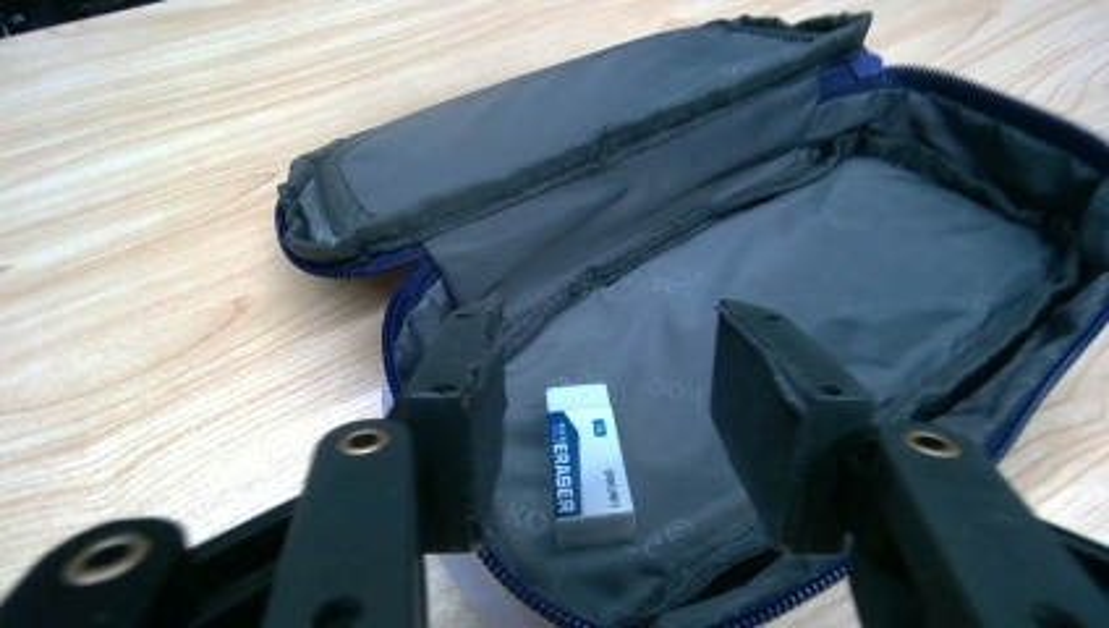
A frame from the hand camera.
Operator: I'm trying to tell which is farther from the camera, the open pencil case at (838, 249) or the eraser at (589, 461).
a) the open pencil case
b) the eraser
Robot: a)
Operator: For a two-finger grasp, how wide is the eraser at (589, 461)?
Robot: 1.8cm
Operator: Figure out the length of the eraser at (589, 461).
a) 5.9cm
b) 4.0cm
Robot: b)
